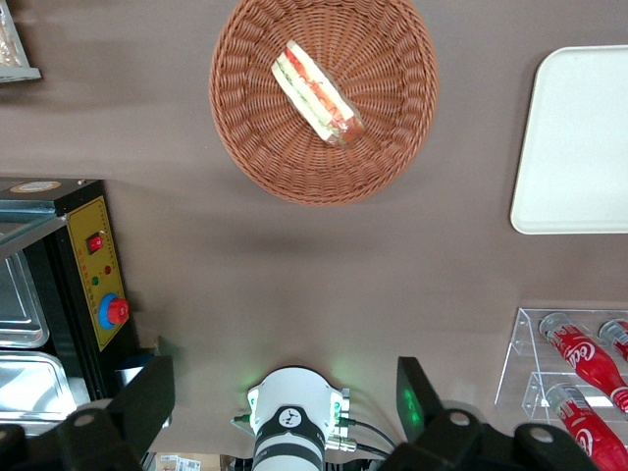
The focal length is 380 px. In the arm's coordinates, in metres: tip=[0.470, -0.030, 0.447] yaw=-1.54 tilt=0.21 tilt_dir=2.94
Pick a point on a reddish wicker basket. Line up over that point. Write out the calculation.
Reddish wicker basket: pixel (254, 147)
Going straight down, the gripper lands at: (320, 169)
Gap right in the picture: about -0.095 m
Gap up in the picture: about 0.034 m
Picture right, in the arm's axes = (cos(yaw), sin(yaw)) = (cos(-1.54), sin(-1.54)) = (0.031, -1.000)
Picture up, in the arm's axes = (-sin(yaw), cos(yaw)) = (1.000, 0.031)
Move = gap right * picture right + gap up * picture up = -0.095 * (0.031, -1.000) + 0.034 * (1.000, 0.031) = (0.031, 0.096) m
Goal = tip + move = (0.470, -0.030) + (0.031, 0.096) = (0.501, 0.066) m
Distance to move = sqrt(0.031^2 + 0.096^2) = 0.101 m
Lined up before the move (within 0.02 m)? 0.101 >= 0.02, so no
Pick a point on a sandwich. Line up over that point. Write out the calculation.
Sandwich: pixel (316, 92)
Going straight down, the gripper lands at: (320, 169)
Gap right in the picture: about -0.003 m
Gap up in the picture: about 0.107 m
Picture right, in the arm's axes = (cos(yaw), sin(yaw)) = (cos(-1.54), sin(-1.54)) = (0.031, -1.000)
Picture up, in the arm's axes = (-sin(yaw), cos(yaw)) = (1.000, 0.031)
Move = gap right * picture right + gap up * picture up = -0.003 * (0.031, -1.000) + 0.107 * (1.000, 0.031) = (0.107, 0.006) m
Goal = tip + move = (0.470, -0.030) + (0.107, 0.006) = (0.577, -0.024) m
Distance to move = sqrt(0.107^2 + 0.006^2) = 0.107 m
Lined up before the move (within 0.02 m)? 0.107 >= 0.02, so no
